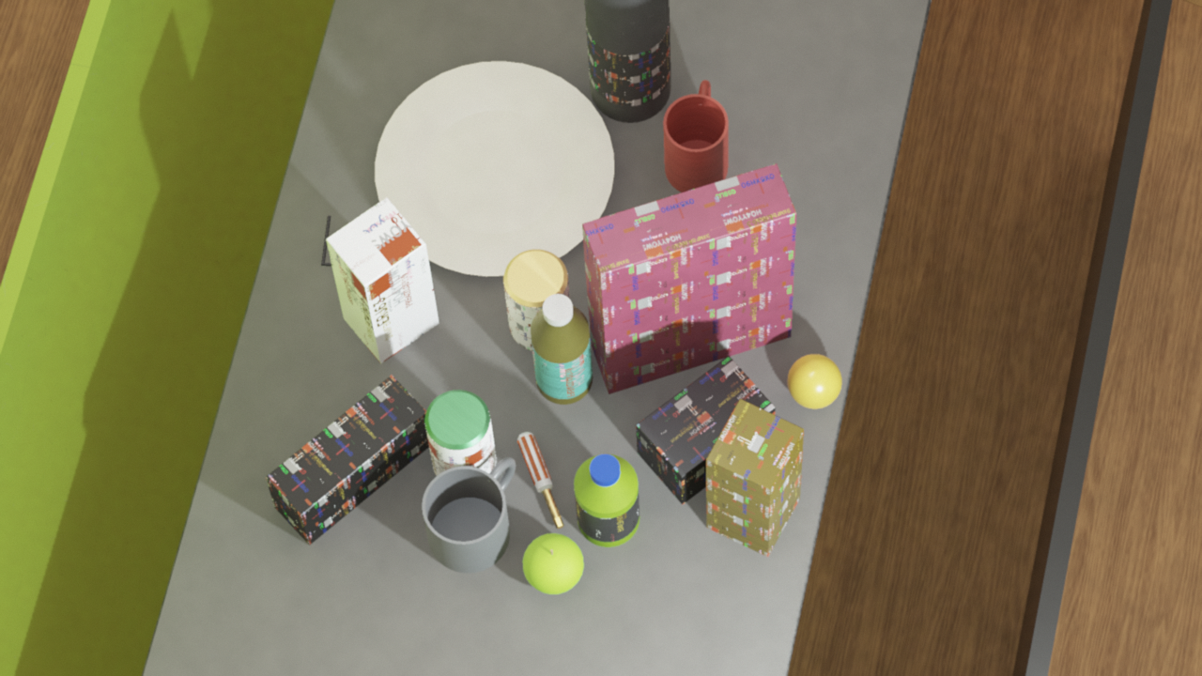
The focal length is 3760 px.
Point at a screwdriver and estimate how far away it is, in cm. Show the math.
Position in the image: (539, 473)
Edges: (523, 432), (560, 528)
Apparent span = sqrt((560 - 523)^2 + (528 - 432)^2) = 103 px
Actual span: about 11.0 cm
Distance = focal length * actual span / apparent span = 3760 * 11.0 / 103 = 401.6 cm
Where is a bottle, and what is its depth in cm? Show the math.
Position in the image: (607, 500)
Edges: (576, 503), (638, 498)
Apparent span = sqrt((638 - 576)^2 + (503 - 498)^2) = 62 px
Actual span: about 6.2 cm
Distance = focal length * actual span / apparent span = 3760 * 6.2 / 62 = 376.0 cm
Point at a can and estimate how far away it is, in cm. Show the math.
Position in the image: (459, 432)
Edges: (453, 391), (464, 466)
Apparent span = sqrt((464 - 453)^2 + (466 - 391)^2) = 76 px
Actual span: about 7.7 cm
Distance = focal length * actual span / apparent span = 3760 * 7.7 / 76 = 380.9 cm
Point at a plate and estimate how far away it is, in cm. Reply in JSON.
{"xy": [495, 164], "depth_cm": 404.9}
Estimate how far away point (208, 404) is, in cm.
458.6
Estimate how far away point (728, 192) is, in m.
3.697
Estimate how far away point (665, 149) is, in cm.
398.6
